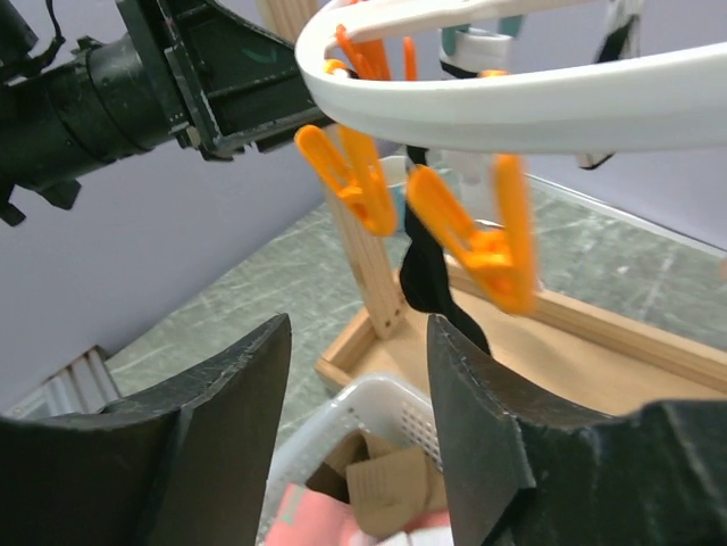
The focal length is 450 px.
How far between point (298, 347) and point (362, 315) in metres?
0.121

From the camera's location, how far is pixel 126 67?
0.231m

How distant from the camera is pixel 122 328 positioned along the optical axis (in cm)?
73.6

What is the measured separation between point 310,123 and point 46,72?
146 millimetres

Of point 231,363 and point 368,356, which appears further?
point 368,356

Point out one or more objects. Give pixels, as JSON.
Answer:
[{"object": "sock", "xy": [425, 274]}]

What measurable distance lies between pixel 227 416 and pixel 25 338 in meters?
0.738

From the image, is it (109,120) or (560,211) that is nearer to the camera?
(109,120)

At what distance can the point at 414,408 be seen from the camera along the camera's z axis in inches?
17.37

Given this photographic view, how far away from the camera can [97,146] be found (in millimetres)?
247

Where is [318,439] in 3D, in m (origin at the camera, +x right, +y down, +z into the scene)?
(-0.053, 0.166, 0.438)

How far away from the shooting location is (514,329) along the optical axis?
22.70 inches

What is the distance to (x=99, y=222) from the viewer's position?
0.644 metres

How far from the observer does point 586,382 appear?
508 millimetres

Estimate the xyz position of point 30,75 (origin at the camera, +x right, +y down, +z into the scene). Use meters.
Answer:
(-0.183, -0.104, 0.236)

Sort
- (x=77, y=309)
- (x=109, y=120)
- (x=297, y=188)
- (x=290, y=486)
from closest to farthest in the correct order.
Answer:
(x=109, y=120)
(x=290, y=486)
(x=77, y=309)
(x=297, y=188)

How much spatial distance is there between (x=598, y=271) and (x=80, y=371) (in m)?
0.795

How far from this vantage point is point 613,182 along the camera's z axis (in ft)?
2.251
